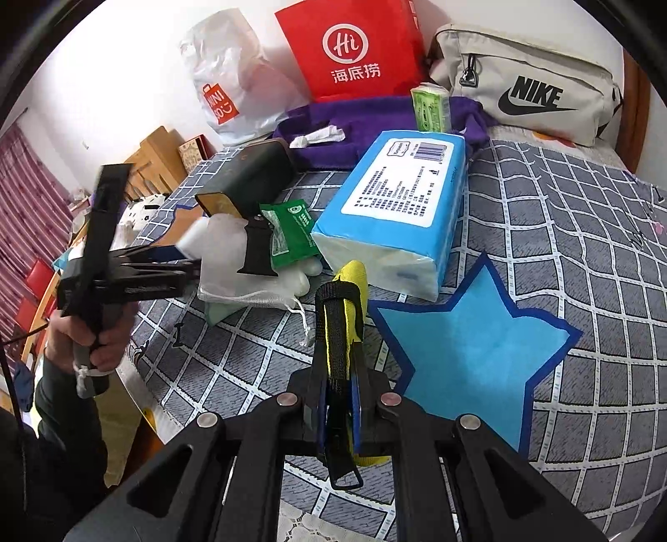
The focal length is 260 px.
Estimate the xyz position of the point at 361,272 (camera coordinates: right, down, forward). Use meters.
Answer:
(0.012, -0.006, 0.144)

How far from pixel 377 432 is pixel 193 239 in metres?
0.261

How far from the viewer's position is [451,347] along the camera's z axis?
0.155 m

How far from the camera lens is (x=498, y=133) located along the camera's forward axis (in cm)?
29.0

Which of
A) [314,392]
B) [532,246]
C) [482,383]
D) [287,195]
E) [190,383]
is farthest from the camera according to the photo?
[287,195]

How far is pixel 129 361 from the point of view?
0.761 ft

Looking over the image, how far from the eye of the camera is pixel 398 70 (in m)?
0.320

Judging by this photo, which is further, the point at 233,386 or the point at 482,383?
the point at 233,386

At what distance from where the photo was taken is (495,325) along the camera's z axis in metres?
0.151

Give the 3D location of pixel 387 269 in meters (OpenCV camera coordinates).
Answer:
(0.033, -0.010, 0.172)

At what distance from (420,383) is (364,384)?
83 mm

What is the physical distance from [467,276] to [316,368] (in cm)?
14.5

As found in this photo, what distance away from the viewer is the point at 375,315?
0.606 feet

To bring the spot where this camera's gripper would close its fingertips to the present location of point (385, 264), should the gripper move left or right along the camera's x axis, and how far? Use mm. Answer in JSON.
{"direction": "right", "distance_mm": 30}

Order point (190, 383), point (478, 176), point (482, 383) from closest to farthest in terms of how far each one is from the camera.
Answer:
point (482, 383), point (190, 383), point (478, 176)

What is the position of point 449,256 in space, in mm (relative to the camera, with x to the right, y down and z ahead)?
(90, -23, 195)

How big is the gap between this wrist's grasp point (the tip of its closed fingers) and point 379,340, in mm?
51

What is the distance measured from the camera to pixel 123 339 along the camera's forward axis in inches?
6.96

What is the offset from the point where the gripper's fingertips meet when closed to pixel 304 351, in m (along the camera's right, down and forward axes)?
(-0.027, 0.014, 0.056)

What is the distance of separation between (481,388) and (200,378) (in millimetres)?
224

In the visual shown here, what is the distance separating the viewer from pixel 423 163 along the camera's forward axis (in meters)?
0.183

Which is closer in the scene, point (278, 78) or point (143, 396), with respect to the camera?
point (143, 396)

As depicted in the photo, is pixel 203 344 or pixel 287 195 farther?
pixel 287 195

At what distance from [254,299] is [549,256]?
0.245 metres

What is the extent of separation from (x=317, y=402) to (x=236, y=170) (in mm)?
286

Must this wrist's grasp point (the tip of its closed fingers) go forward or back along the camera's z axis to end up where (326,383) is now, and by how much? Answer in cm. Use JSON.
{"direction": "back", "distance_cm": 4.4}

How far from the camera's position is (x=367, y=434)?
0.064 meters
